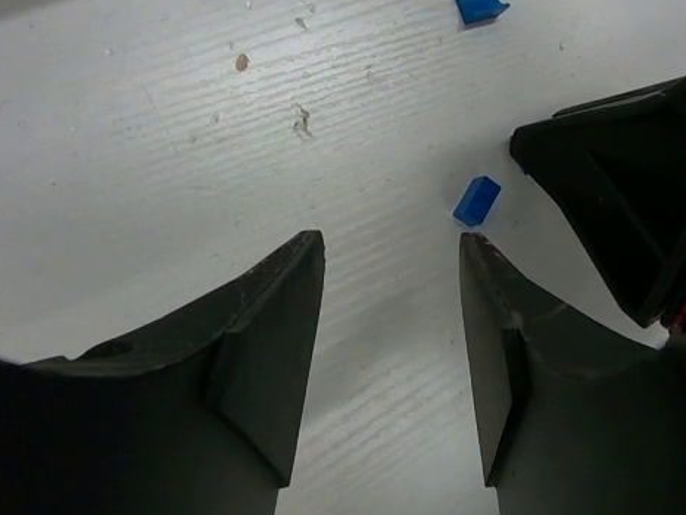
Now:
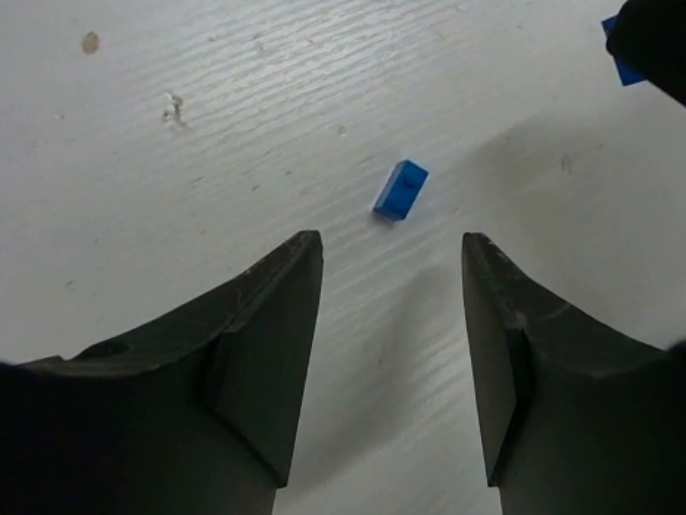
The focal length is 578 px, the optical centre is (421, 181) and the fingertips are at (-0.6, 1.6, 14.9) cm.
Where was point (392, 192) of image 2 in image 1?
[472, 201]
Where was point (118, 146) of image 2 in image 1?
[258, 147]
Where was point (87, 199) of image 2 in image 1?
[232, 188]
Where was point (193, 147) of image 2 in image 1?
[315, 153]
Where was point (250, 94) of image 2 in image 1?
[362, 113]
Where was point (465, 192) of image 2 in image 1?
[528, 206]
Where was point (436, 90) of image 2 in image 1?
[506, 121]
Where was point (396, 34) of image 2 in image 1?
[476, 74]
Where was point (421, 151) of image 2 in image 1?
[494, 170]
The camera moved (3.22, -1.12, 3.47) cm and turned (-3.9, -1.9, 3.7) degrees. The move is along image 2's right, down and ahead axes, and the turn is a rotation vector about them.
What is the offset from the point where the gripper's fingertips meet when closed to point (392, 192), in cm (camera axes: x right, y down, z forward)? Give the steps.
In image 1: (472, 201)
Lens distortion: small
With the camera's turn undone = (472, 201) rotated by (3.9, 1.9, -3.7) degrees = (491, 158)
Shift in x = 491 - 392 = 99 px
Pixels from centre = 491 - 421 = 70 px
Depth = (focal length × move right - pixels from centre × move ahead) / shift = (578 × 3.22 - 70 × 3.47) / 99 = (1861.16 - 242.9) / 99 = 1618.26 / 99 = 16.3 cm
Right of the camera = (x - centre x) × depth / focal length = (392 - 421) × 16.3 / 578 = -0.8 cm
Down from the camera = (y - centre y) × depth / focal length = (192 - 181) × 16.3 / 578 = 0.3 cm
Offset = (right, down, depth) - fingertips = (-0.8, 0.3, 16.3) - (-0.6, 1.6, 14.9) = (-0.2, -1.3, 1.4) cm
Would closing now pinch that exact spot? no
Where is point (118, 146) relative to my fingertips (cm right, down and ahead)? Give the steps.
In image 1: (258, 147)
Lens distortion: small
With the camera's turn undone = (258, 147) rotated by (3.9, 1.9, -3.7) degrees = (275, 118)
Shift in x = 275 - 118 = 157 px
Pixels from centre = 275 - 421 = -146 px
Depth = (focal length × move right - pixels from centre × move ahead) / shift = (578 × 3.22 - (-146) × 3.47) / 157 = (1861.16 - (-506.62)) / 157 = 2367.78 / 157 = 15.1 cm
Right of the camera = (x - centre x) × depth / focal length = (118 - 421) × 15.1 / 578 = -7.9 cm
Down from the camera = (y - centre y) × depth / focal length = (146 - 181) × 15.1 / 578 = -0.9 cm
Offset = (right, down, depth) - fingertips = (-7.9, -0.9, 15.1) - (-0.6, 1.6, 14.9) = (-7.3, -2.5, 0.2) cm
Would closing now pinch that exact spot? no
